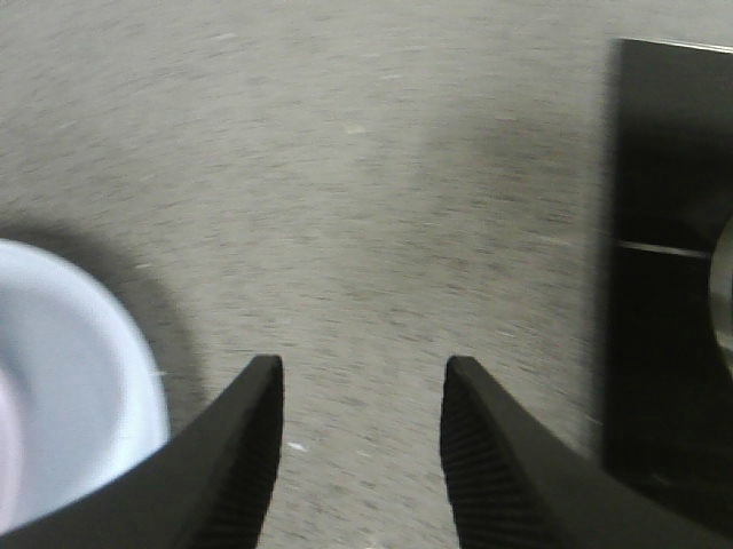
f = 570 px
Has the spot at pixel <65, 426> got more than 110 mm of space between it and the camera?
Yes.
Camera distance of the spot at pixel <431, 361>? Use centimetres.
About 29.1 cm.
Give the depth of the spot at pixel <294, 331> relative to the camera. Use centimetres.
About 29.6 cm.
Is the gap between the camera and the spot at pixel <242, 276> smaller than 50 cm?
Yes.
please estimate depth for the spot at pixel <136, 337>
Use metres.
About 0.263 m.
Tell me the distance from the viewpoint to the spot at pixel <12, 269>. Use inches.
About 11.0 in.
